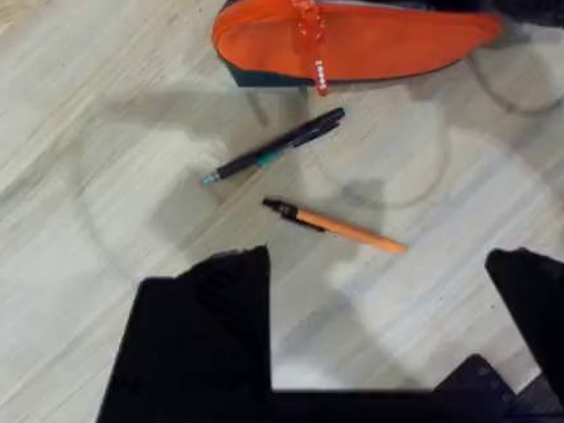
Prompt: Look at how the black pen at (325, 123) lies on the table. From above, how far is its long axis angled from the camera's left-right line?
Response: approx. 26 degrees

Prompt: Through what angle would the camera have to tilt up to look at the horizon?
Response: approx. 80 degrees

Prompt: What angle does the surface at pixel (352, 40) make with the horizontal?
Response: approx. 59 degrees

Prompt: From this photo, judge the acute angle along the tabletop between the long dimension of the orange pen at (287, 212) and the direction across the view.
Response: approx. 20 degrees

